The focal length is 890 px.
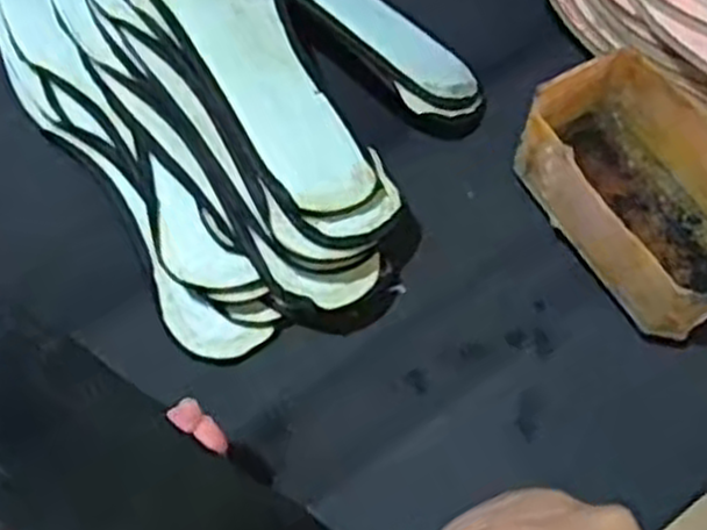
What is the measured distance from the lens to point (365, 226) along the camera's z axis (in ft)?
1.341

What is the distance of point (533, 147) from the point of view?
428 millimetres

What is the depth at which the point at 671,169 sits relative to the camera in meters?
0.451

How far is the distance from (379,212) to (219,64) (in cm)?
10.6

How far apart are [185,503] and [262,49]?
222 millimetres

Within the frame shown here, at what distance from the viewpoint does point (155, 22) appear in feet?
1.417

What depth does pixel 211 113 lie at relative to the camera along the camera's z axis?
41.8 centimetres

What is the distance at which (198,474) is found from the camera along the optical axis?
1.148 feet

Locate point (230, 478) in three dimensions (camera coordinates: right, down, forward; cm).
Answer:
(-4.8, 8.2, 35.9)

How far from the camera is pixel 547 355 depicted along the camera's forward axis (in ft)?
1.431

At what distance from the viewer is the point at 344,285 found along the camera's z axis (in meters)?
0.417

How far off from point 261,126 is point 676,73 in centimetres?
21.2

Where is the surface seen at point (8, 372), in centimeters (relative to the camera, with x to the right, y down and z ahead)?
(-12.6, 3.8, 33.2)

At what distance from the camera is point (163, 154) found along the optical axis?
43.1cm

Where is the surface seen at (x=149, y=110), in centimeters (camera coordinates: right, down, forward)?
(-10.0, -7.7, 43.3)
